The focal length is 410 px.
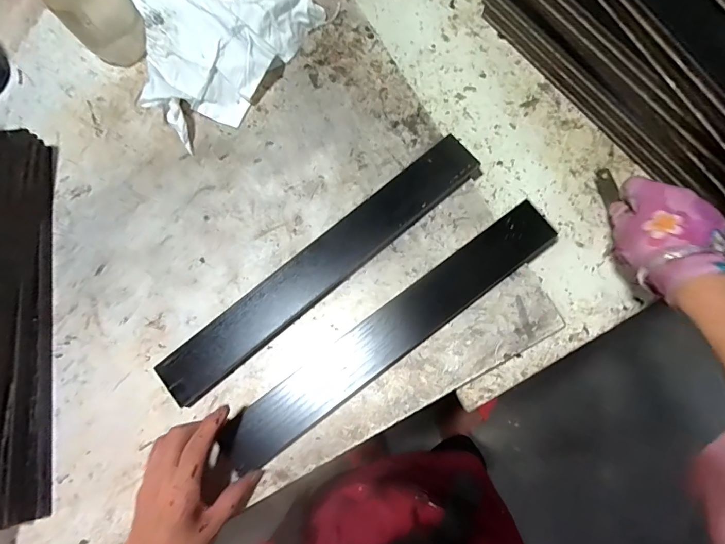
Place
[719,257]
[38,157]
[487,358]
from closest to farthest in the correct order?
[719,257] → [487,358] → [38,157]

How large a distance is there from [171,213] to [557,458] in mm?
1330

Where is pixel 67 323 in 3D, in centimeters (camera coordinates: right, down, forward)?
(-31.2, 5.5, 45.6)

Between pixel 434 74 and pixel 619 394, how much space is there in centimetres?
117.8

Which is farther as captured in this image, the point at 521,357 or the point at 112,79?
the point at 112,79

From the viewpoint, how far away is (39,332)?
17.24 inches

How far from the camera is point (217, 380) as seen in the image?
414 millimetres

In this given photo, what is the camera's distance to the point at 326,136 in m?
0.48

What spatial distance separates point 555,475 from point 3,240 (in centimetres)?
143.4

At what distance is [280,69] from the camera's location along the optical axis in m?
0.51

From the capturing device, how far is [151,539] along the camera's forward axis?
33.2 cm

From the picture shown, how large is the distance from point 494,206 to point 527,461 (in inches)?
44.51

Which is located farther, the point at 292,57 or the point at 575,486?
the point at 575,486

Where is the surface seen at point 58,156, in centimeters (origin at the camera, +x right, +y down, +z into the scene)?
(-35.2, -13.4, 50.3)

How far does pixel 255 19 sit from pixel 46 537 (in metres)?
0.57

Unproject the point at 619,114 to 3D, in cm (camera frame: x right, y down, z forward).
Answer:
(28.8, -17.6, 44.6)

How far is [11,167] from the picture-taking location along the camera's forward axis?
440mm

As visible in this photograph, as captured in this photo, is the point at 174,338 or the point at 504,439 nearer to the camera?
the point at 174,338

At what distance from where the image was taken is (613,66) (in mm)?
417

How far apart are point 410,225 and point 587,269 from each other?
198 millimetres

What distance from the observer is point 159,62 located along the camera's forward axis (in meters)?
0.49

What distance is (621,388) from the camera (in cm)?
121.9

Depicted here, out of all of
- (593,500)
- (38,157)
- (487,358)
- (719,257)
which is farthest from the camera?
(593,500)
